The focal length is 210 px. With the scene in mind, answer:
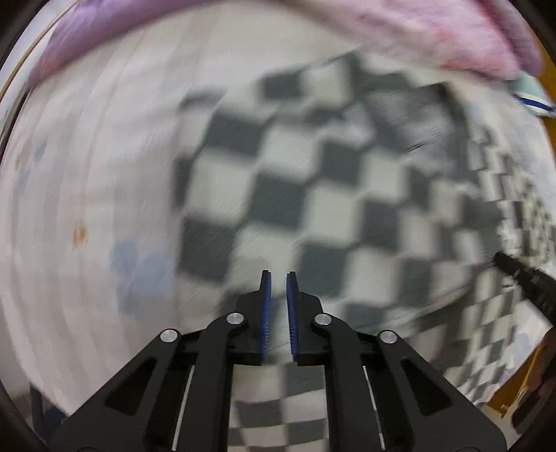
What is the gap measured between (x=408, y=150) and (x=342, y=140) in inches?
3.40

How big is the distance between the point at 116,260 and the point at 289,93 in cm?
26.2

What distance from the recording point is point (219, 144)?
0.608 feet

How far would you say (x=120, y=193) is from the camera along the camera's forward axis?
0.191 m

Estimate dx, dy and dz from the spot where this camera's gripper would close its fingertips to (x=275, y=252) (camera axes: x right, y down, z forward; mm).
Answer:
(-2, -11, 46)

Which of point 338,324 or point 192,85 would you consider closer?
point 338,324

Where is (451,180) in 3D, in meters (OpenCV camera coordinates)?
(0.223, -0.056, 0.202)

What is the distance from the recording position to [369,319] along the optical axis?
0.175 meters

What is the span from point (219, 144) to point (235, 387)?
0.246 metres

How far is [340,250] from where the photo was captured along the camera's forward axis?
7.09 inches

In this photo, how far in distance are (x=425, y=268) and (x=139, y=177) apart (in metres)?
0.321

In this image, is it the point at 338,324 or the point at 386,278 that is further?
the point at 386,278

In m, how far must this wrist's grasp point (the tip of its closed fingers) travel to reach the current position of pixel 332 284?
0.069

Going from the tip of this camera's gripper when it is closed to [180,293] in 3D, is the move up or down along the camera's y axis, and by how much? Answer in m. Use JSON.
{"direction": "down", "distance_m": 0.031}

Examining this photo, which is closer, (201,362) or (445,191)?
(201,362)

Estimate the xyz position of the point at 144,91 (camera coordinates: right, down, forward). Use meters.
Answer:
(-0.183, -0.181, 0.208)

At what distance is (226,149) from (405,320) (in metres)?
0.247

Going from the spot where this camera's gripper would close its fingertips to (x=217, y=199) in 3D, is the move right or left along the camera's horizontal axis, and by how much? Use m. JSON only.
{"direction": "left", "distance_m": 0.053}

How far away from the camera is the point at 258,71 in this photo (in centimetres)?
21.2

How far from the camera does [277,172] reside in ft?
0.602

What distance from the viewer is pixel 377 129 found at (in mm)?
199

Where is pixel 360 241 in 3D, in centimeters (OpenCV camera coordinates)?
(7.5, 1.5, 18.2)

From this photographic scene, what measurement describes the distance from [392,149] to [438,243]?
11.6cm

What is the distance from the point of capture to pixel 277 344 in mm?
170

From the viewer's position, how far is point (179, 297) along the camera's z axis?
180 mm
